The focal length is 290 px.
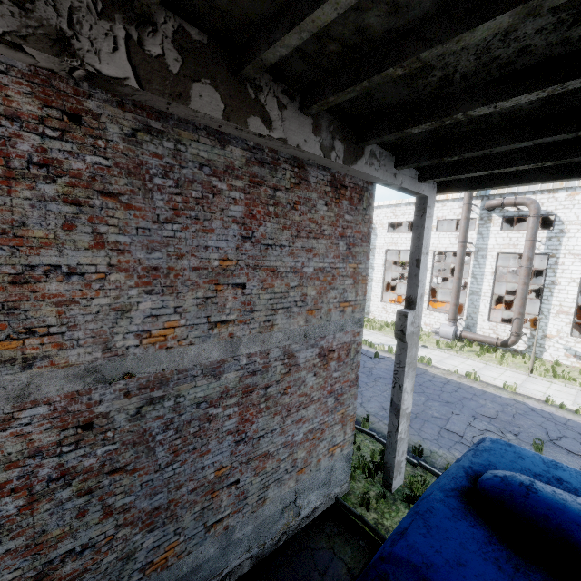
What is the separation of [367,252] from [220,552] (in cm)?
650

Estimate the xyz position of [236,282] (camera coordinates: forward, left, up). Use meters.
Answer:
(4.61, 0.86, 0.12)

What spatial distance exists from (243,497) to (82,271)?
4.72 m

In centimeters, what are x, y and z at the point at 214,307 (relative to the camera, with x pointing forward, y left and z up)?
(442, 115, -26)

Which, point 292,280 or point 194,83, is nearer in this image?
point 194,83

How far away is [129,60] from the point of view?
8.82 feet

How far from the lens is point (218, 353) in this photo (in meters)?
4.57

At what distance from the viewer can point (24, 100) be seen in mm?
2809

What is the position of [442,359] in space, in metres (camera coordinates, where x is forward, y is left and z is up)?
(18.25, -9.55, -4.31)

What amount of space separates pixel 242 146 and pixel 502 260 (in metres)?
65.8

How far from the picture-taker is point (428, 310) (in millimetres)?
24906

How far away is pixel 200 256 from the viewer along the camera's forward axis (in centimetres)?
416

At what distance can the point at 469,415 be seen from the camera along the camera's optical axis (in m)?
11.7

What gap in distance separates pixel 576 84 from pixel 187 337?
5345 millimetres

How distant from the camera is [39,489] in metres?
3.29

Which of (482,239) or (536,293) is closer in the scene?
(482,239)

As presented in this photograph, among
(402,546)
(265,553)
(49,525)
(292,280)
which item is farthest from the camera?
(265,553)

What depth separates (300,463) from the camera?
245 inches

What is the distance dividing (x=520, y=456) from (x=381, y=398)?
9539 mm

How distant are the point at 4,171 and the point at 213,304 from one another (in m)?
2.63

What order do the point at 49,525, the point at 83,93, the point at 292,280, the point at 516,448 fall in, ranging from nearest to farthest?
the point at 83,93
the point at 49,525
the point at 516,448
the point at 292,280

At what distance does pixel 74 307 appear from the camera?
329cm
